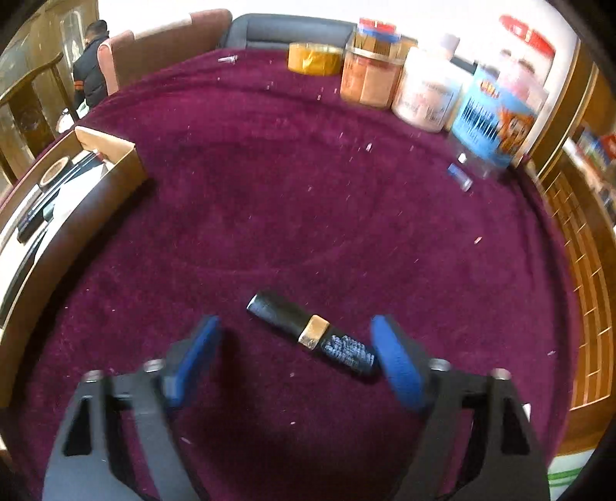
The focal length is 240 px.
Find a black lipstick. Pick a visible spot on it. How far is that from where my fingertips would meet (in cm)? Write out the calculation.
Where the fingertips would meet: pixel (298, 318), depth: about 12.9 cm
Black lipstick: pixel (311, 331), depth: about 11.0 cm
Ahead = object depth - fingertip depth = 11.0 - 12.9 = -1.9 cm
Right of the fingertips: about 0.6 cm
Down from the fingertips: about 0.1 cm
Distance = sqrt(ahead^2 + right^2 + down^2) = sqrt((-1.9)^2 + 0.6^2 + 0.1^2) = 2.0 cm
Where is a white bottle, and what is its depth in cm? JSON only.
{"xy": [428, 87], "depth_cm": 21.3}
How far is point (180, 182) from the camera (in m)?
0.18
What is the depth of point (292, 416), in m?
0.10
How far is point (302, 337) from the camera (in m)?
0.11
